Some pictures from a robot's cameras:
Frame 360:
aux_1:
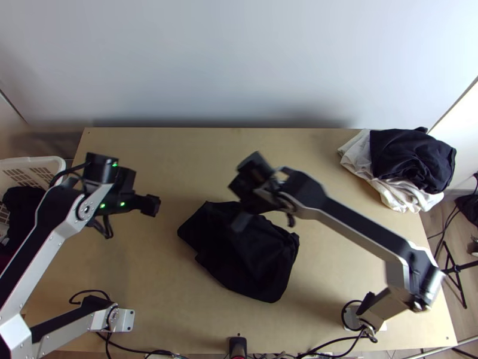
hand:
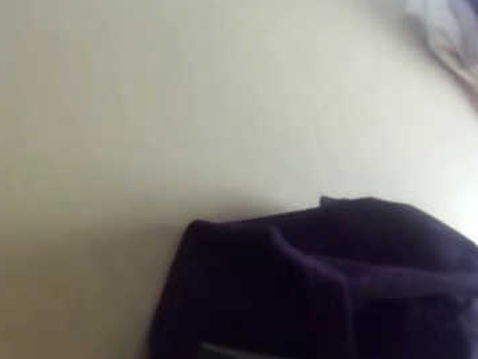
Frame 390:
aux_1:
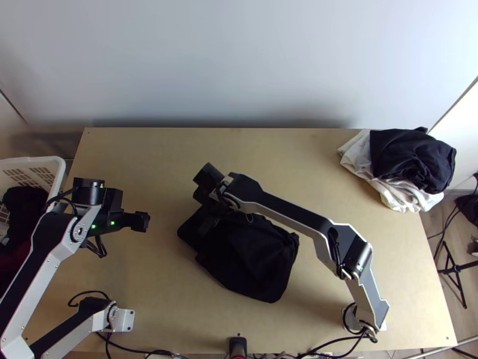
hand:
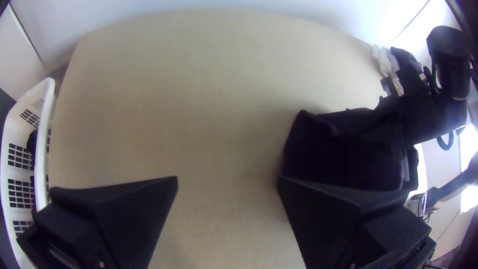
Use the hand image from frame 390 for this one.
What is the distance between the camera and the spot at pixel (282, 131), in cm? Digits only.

27.5

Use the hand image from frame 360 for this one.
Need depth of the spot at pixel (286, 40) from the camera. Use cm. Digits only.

48.1

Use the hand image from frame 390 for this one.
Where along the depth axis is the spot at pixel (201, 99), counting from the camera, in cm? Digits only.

27.2

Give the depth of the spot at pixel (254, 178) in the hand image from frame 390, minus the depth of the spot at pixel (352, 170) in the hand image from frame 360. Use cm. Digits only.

-19.1

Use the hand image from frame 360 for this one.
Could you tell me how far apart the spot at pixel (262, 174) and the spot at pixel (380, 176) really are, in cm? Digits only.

14.5

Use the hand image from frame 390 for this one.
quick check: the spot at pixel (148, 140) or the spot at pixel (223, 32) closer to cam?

spot at pixel (148, 140)

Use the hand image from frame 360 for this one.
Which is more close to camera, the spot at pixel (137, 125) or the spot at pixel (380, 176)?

spot at pixel (137, 125)

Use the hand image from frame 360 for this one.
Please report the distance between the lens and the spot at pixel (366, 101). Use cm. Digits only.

49.8

